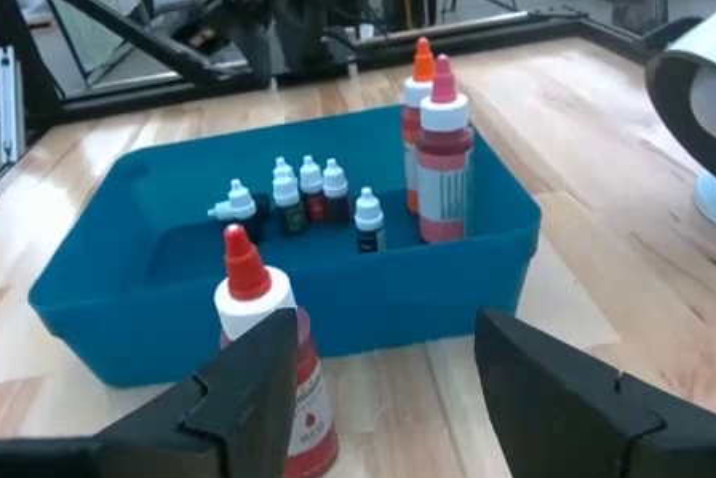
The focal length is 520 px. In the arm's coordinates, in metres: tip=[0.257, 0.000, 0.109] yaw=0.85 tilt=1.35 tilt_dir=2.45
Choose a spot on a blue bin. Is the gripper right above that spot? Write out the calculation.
Blue bin: pixel (135, 272)
Where the gripper would land: below the image
Gap right in the image ≈ -0.167 m
Gap up in the image ≈ 0.210 m
Image right, in the arm's axes = (cos(yaw), sin(yaw)) = (cos(0.85), sin(0.85)) = (0.660, 0.751)
Image up, in the arm's axes = (-sin(yaw), cos(yaw)) = (-0.751, 0.660)
Move = gap right × image right + gap up × image up = -0.167 × (0.660, 0.751) + 0.210 × (-0.751, 0.660) = (-0.268, 0.013) m
Target = tip + move = (0.257, 0.000) + (-0.268, 0.013) = (-0.011, 0.013) m
Distance to move = √((-0.268)² + 0.013²) = 0.268 m
Lined up (within 0.02 m)? 0.268 ≥ 0.02, so no
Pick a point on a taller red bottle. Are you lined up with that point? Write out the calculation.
Taller red bottle: pixel (448, 133)
Where the gripper would land: below the image
Gap right in the image ≈ 0.048 m
Gap up in the image ≈ 0.201 m
Image right, in the arm's axes = (cos(yaw), sin(yaw)) = (cos(0.85), sin(0.85)) = (0.660, 0.751)
Image up, in the arm's axes = (-sin(yaw), cos(yaw)) = (-0.751, 0.660)
Move = gap right × image right + gap up × image up = 0.048 × (0.660, 0.751) + 0.201 × (-0.751, 0.660) = (-0.119, 0.169) m
Target = tip + move = (0.257, 0.000) + (-0.119, 0.169) = (0.138, 0.169) m
Distance to move = √((-0.119)² + 0.169²) = 0.207 m
Lined up (within 0.02 m)? 0.207 ≥ 0.02, so no
